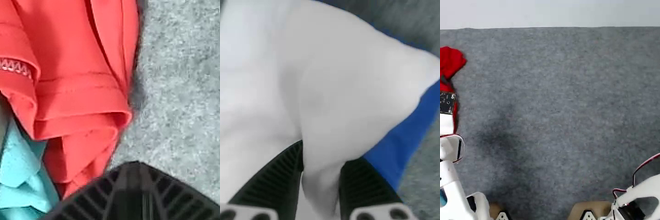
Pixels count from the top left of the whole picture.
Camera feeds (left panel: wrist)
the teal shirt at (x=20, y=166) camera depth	20.6 cm
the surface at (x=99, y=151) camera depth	21.4 cm
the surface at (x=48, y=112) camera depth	20.6 cm
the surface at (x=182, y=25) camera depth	21.5 cm
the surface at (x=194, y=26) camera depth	21.3 cm
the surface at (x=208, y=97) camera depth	21.1 cm
